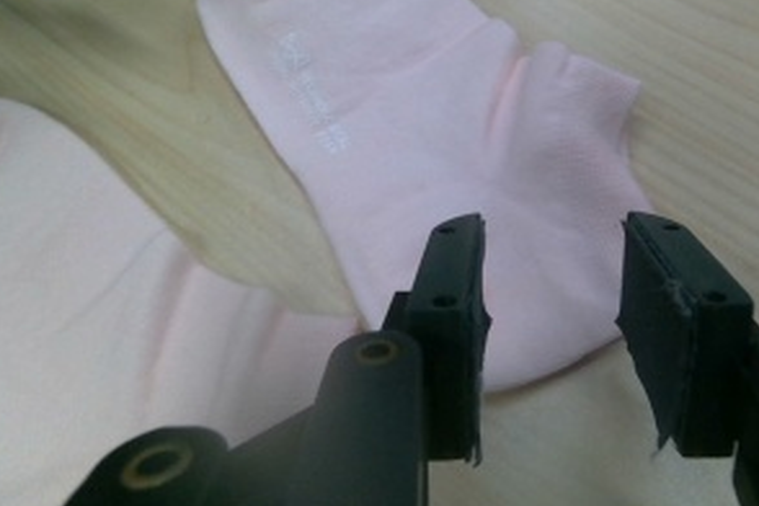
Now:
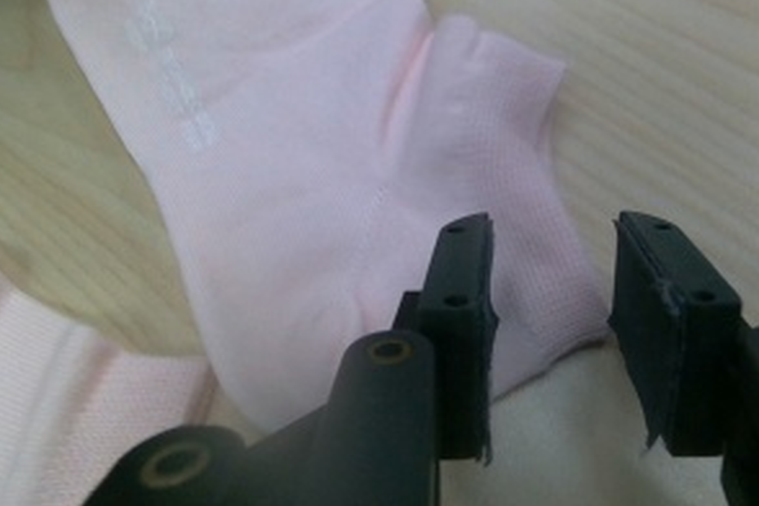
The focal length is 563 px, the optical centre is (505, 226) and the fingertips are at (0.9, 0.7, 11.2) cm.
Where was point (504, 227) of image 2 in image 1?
[593, 215]
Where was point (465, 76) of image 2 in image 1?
[558, 91]
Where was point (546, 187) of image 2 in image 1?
[630, 182]
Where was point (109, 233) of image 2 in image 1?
[268, 219]
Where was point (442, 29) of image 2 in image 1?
[537, 53]
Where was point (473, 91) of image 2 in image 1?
[566, 104]
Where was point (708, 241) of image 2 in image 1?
out of view
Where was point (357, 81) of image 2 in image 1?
[462, 97]
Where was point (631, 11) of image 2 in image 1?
[690, 38]
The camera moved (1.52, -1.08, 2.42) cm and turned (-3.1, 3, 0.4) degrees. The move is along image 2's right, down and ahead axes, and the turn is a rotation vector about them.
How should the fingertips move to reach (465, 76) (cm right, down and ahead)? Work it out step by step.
Match in image 1: (558, 91)
Lens distortion: small
With the camera's turn undone = (558, 91) rotated by (3.1, -3, -0.4) degrees = (528, 59)
Parallax in x = 528 - 465 = 63 px
Pixels from centre = 528 - 505 = 23 px
Depth = (focal length * move right - pixels from centre * move ahead) / parallax = (563 * 1.52 - 23 * 2.42) / 63 = (855.76 - 55.66) / 63 = 800.1 / 63 = 12.7 cm
Right of the camera = (x - centre x) * depth / focal length = (465 - 505) * 12.7 / 563 = -0.9 cm
Down from the camera = (y - centre y) * depth / focal length = (76 - 226) * 12.7 / 563 = -3.4 cm
From the fingertips = (right, down, depth) - fingertips = (-0.9, -3.4, 12.7) - (0.9, 0.7, 11.2) = (-1.8, -4.1, 1.5) cm
If I closed now, would that point be between the fingertips? no
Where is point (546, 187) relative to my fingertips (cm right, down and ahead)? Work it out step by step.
Match in image 1: (630, 182)
Lens distortion: small
With the camera's turn undone = (630, 182) rotated by (3.1, -3, -0.4) degrees = (600, 151)
Parallax in x = 600 - 546 = 54 px
Pixels from centre = 600 - 505 = 95 px
Depth = (focal length * move right - pixels from centre * move ahead) / parallax = (563 * 1.52 - 95 * 2.42) / 54 = (855.76 - 229.9) / 54 = 625.86 / 54 = 11.6 cm
Right of the camera = (x - centre x) * depth / focal length = (546 - 505) * 11.6 / 563 = 0.8 cm
Down from the camera = (y - centre y) * depth / focal length = (187 - 226) * 11.6 / 563 = -0.8 cm
From the fingertips = (right, down, depth) - fingertips = (0.8, -0.8, 11.6) - (0.9, 0.7, 11.2) = (-0.1, -1.5, 0.4) cm
If I closed now, would that point be between the fingertips? maybe
